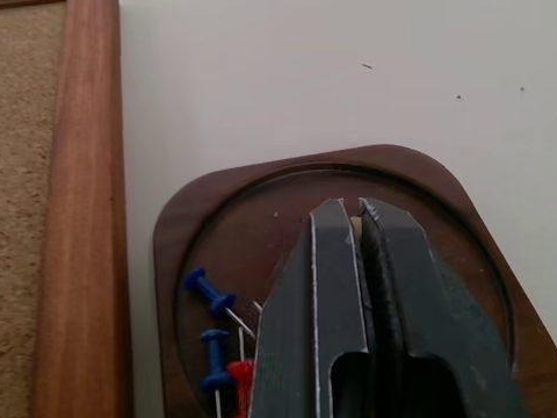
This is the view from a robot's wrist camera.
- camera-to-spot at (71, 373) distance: 10 cm.
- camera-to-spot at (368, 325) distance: 7 cm.
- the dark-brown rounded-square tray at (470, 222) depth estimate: 13 cm.
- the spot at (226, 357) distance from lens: 11 cm.
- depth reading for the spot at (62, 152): 14 cm.
